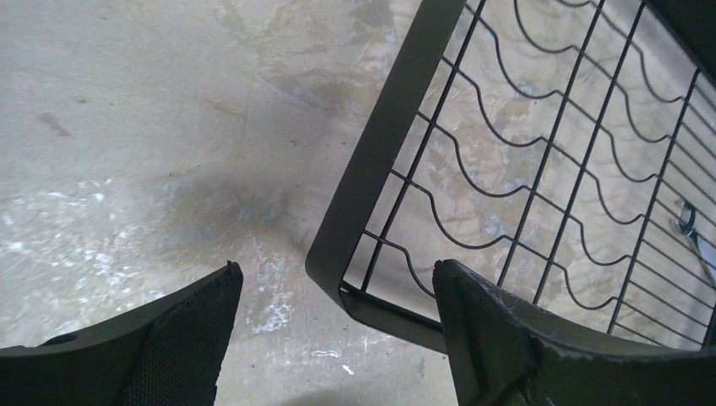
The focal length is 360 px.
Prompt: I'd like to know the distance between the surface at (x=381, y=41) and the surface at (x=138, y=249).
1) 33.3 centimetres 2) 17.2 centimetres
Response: 2

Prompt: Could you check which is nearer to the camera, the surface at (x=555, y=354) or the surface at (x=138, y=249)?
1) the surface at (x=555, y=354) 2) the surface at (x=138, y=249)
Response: 1

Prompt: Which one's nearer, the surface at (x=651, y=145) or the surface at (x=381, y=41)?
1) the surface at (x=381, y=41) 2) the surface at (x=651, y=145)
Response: 1

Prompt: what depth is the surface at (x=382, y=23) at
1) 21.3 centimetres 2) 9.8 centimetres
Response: 1

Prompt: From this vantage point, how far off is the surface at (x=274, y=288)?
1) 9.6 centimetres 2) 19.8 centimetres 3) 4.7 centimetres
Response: 2

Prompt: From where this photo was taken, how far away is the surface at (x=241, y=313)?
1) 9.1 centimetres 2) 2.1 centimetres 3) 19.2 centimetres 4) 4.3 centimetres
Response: 3

